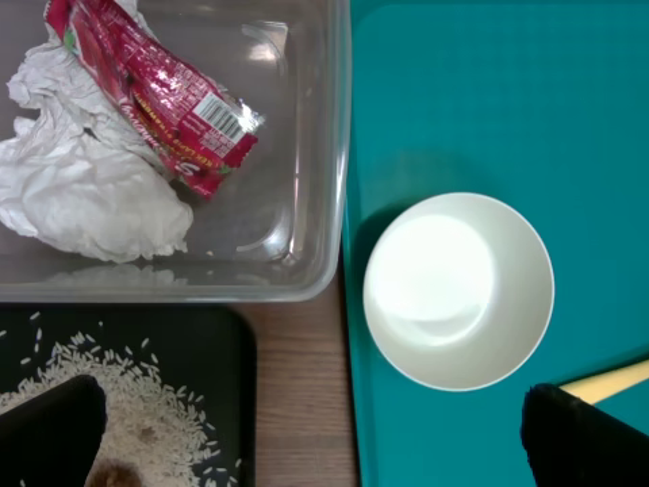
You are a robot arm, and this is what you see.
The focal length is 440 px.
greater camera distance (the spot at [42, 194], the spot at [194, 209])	the spot at [194, 209]
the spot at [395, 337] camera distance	301 mm
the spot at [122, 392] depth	279 mm
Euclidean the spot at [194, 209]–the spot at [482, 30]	240 mm
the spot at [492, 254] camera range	301 mm
